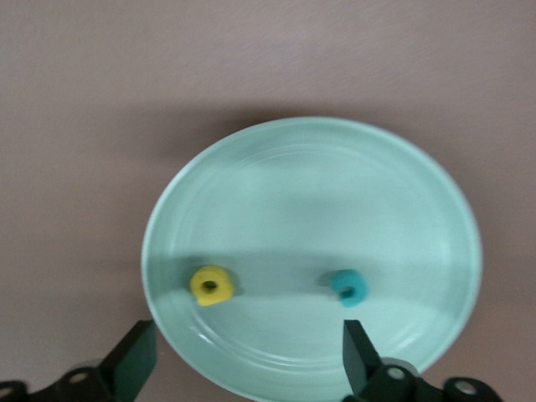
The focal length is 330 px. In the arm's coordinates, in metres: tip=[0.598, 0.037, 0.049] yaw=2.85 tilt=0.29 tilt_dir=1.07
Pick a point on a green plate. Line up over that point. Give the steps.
Green plate: at (293, 201)
Spot straight below the gripper: (259, 271)
Gap right in the picture ≈ 0.022 m
Gap up in the picture ≈ 0.048 m
Picture right, in the arm's axes = (cos(yaw), sin(yaw)) = (cos(2.85), sin(2.85)) = (-0.958, 0.287)
Picture up, in the arm's axes = (-sin(yaw), cos(yaw)) = (-0.287, -0.958)
Move = gap right * picture right + gap up * picture up = 0.022 * (-0.958, 0.287) + 0.048 * (-0.287, -0.958) = (-0.035, -0.040) m
Target = tip + move = (0.598, 0.037) + (-0.035, -0.040) = (0.563, -0.003) m
Length of the move = sqrt((-0.035)^2 + (-0.040)^2) = 0.053 m
Lined up before the move (within 0.02 m)? 0.053 >= 0.02, so no
